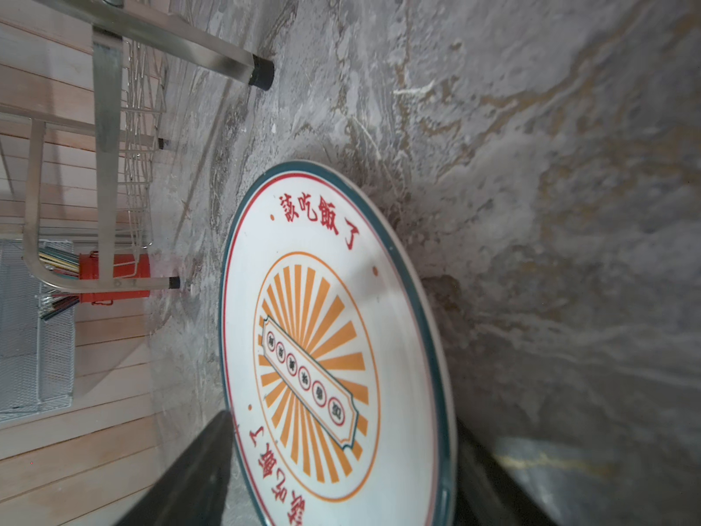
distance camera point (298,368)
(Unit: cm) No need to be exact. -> 15 centimetres.
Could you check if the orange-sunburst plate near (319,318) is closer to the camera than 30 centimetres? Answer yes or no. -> Yes.
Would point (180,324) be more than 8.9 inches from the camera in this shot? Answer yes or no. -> Yes.
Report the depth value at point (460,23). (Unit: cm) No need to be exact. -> 9 centimetres.
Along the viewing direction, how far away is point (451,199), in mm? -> 94 millimetres.
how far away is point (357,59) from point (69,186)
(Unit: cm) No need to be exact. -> 82 centimetres.
